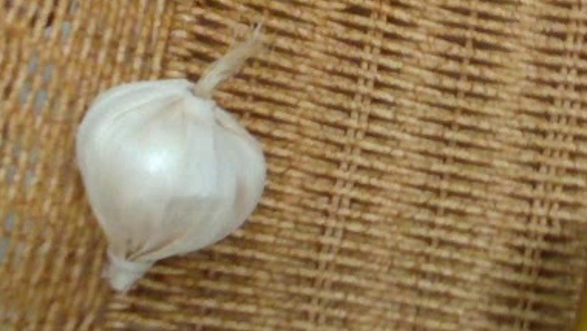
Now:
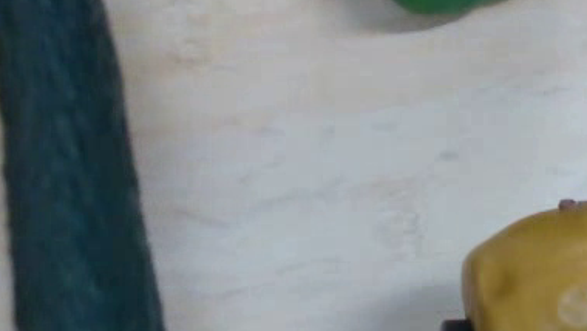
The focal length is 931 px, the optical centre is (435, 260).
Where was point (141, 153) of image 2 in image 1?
out of view
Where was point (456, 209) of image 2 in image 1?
out of view
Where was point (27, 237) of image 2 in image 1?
out of view
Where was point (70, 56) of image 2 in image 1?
out of view
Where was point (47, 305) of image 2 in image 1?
out of view
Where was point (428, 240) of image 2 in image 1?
out of view
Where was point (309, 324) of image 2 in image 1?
out of view
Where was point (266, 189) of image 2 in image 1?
out of view
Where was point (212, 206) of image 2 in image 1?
out of view
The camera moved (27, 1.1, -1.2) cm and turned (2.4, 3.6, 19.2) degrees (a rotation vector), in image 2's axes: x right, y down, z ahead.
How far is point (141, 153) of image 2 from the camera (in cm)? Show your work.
Same point in image 1: out of view, so can't triangulate
Depth by eye: about 28.4 cm
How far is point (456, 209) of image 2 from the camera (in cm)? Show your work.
Same point in image 1: out of view, so can't triangulate
Depth by eye: about 27.7 cm
